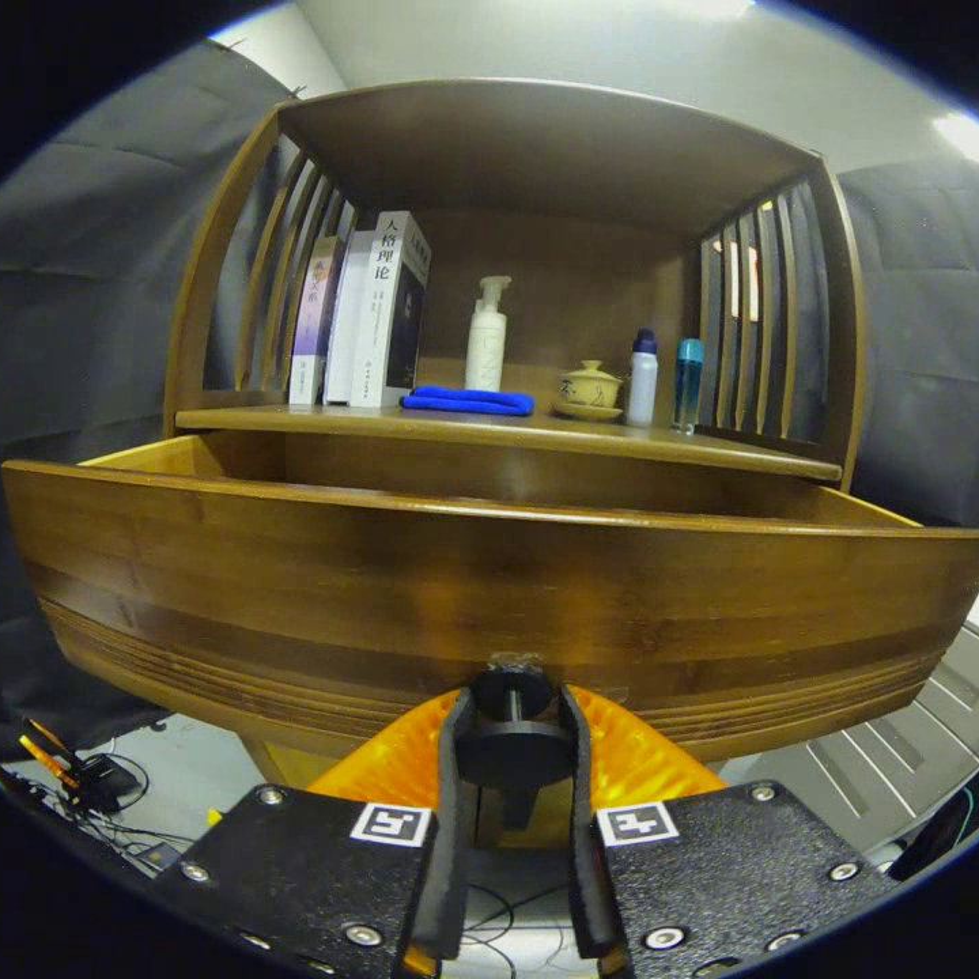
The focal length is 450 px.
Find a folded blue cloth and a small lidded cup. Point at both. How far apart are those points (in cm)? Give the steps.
Folded blue cloth: pixel (465, 400), depth ≈ 47.1 cm
Small lidded cup: pixel (589, 389), depth ≈ 50.2 cm
Offset in the image plane ≈ 14.3 cm
Depth offset = 50.2 - 47.1 = 3.1 cm
Distance = √(offset in the image plane² + depth offset²) = √(14.3² + 3.1²) = 14.6 cm
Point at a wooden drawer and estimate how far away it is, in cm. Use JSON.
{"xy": [503, 586], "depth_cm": 13.4}
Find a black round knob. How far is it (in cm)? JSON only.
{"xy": [513, 741], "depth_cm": 10.8}
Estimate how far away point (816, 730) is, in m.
0.157
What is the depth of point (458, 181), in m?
0.435
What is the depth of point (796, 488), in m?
0.325
